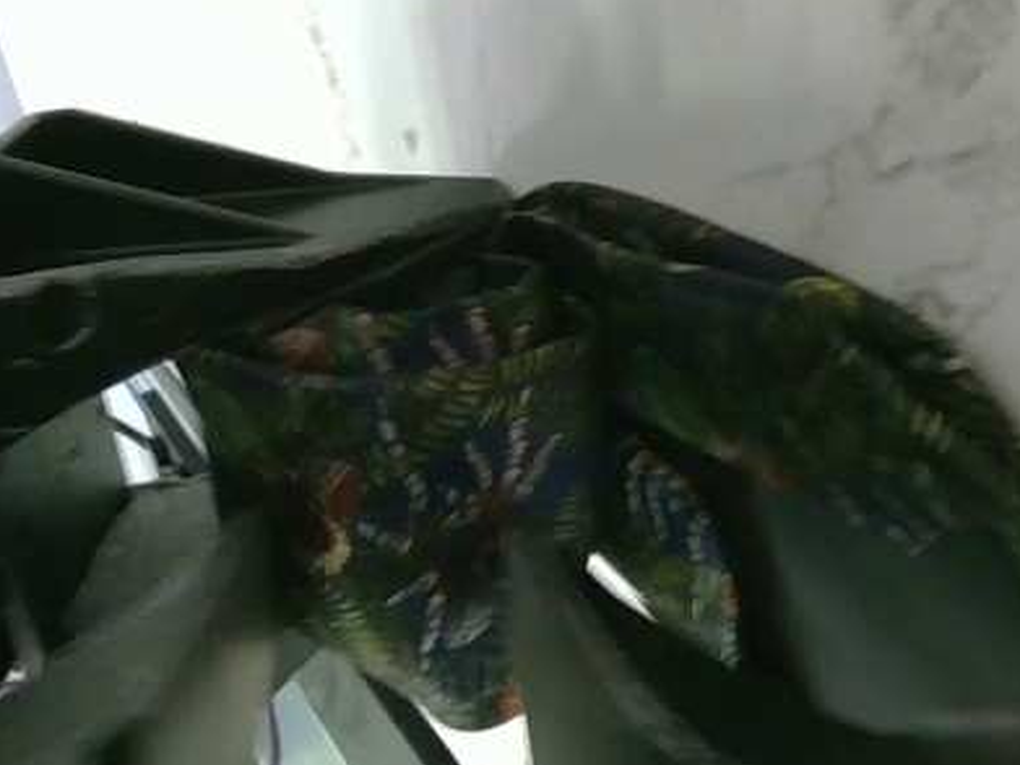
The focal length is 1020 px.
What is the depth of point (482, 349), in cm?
14.2
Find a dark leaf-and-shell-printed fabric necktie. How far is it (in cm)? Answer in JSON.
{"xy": [532, 383], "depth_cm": 13.9}
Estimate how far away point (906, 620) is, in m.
0.124
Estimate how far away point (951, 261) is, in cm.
10.2
